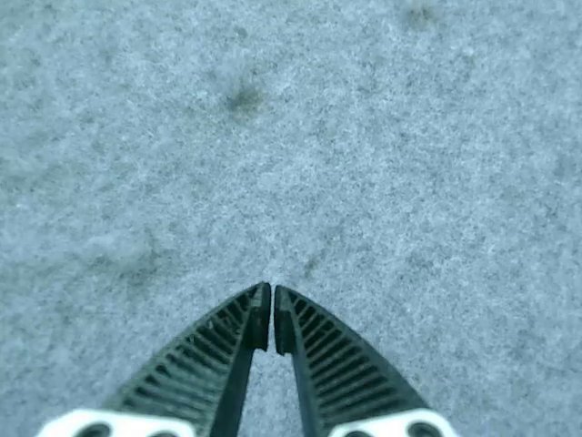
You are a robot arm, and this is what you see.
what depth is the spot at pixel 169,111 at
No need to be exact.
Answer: ~7 inches
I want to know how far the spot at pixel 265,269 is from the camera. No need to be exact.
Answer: ~6 inches
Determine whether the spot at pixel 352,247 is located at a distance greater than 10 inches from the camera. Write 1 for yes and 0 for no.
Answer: 0
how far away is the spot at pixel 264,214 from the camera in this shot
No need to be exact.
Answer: ~6 inches
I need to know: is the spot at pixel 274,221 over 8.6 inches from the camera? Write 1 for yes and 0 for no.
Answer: 0
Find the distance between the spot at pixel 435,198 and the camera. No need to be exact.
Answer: ~7 inches
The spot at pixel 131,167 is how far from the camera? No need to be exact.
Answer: ~7 inches
